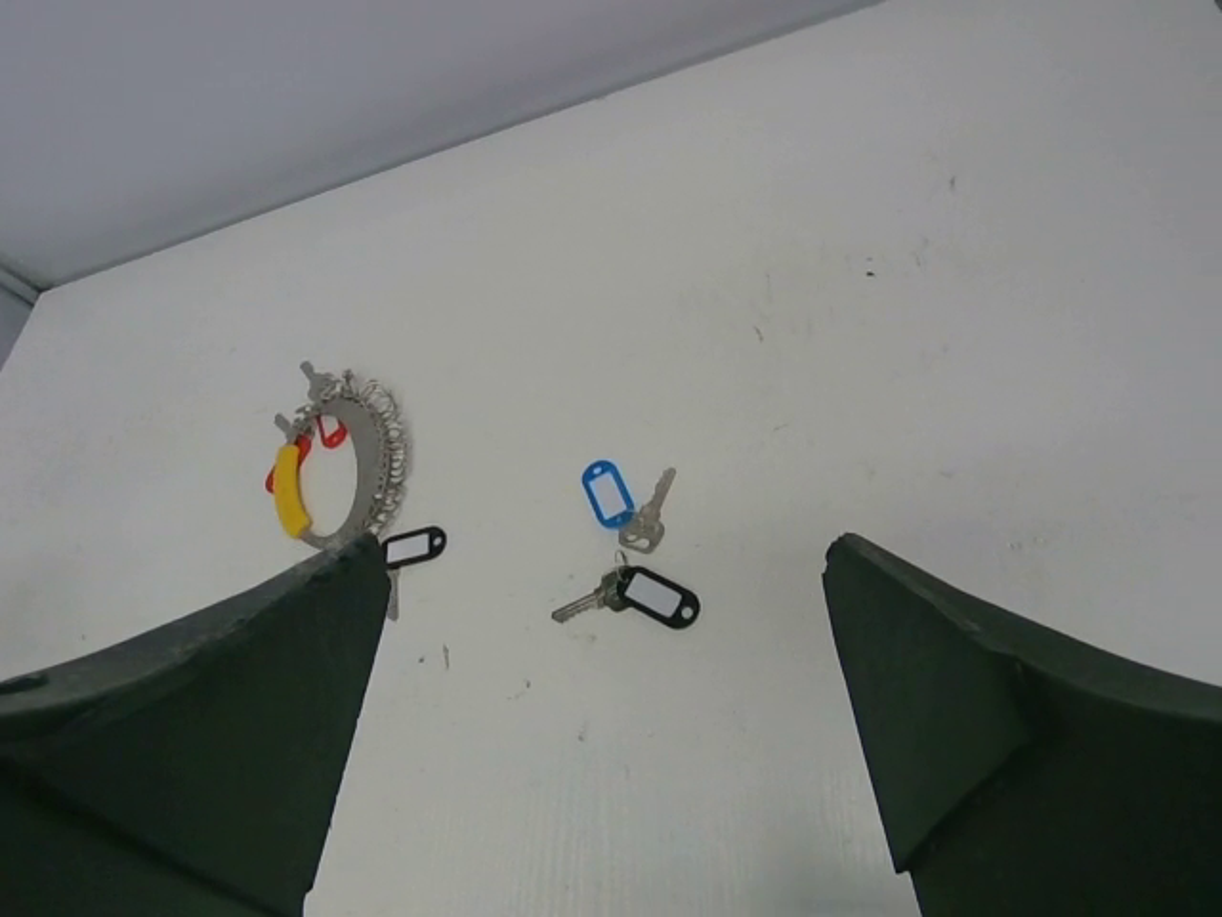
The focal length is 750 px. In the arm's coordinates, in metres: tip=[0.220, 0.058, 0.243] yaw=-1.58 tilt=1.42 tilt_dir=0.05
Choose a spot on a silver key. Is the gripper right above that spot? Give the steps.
Silver key: pixel (642, 533)
Going straight down, the gripper lands at: (792, 743)
Offset right in the picture ≈ -0.070 m
Offset up in the picture ≈ 0.115 m
Picture right, in the arm's axes = (cos(yaw), sin(yaw)) = (cos(-1.58), sin(-1.58)) = (-0.009, -1.000)
Picture up, in the arm's axes = (-sin(yaw), cos(yaw)) = (1.000, -0.009)
Move = offset right * picture right + offset up * picture up = -0.070 * (-0.009, -1.000) + 0.115 * (1.000, -0.009) = (0.116, 0.069) m
Goal = tip + move = (0.220, 0.058) + (0.116, 0.069) = (0.336, 0.127) m
Length of the move = sqrt(0.116^2 + 0.069^2) = 0.135 m
Lined up (within 0.02 m)? 0.135 >= 0.02, so no
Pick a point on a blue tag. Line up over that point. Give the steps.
Blue tag: pixel (604, 486)
Going straight down, the gripper lands at: (792, 743)
Offset right in the picture ≈ -0.092 m
Offset up in the picture ≈ 0.149 m
Picture right, in the arm's axes = (cos(yaw), sin(yaw)) = (cos(-1.58), sin(-1.58)) = (-0.009, -1.000)
Picture up, in the arm's axes = (-sin(yaw), cos(yaw)) = (1.000, -0.009)
Move = offset right * picture right + offset up * picture up = -0.092 * (-0.009, -1.000) + 0.149 * (1.000, -0.009) = (0.150, 0.091) m
Goal = tip + move = (0.220, 0.058) + (0.150, 0.091) = (0.370, 0.149) m
Length of the move = sqrt(0.150^2 + 0.091^2) = 0.175 m
Lined up before moving (within 0.02 m)? 0.175 >= 0.02, so no
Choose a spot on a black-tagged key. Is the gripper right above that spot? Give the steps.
Black-tagged key: pixel (642, 591)
Going straight down, the gripper lands at: (792, 743)
Offset right in the picture ≈ -0.070 m
Offset up in the picture ≈ 0.081 m
Picture right, in the arm's axes = (cos(yaw), sin(yaw)) = (cos(-1.58), sin(-1.58)) = (-0.009, -1.000)
Picture up, in the arm's axes = (-sin(yaw), cos(yaw)) = (1.000, -0.009)
Move = offset right * picture right + offset up * picture up = -0.070 * (-0.009, -1.000) + 0.081 * (1.000, -0.009) = (0.082, 0.069) m
Goal = tip + move = (0.220, 0.058) + (0.082, 0.069) = (0.302, 0.127) m
Length of the move = sqrt(0.082^2 + 0.069^2) = 0.107 m
Lined up (within 0.02 m)? 0.107 >= 0.02, so no
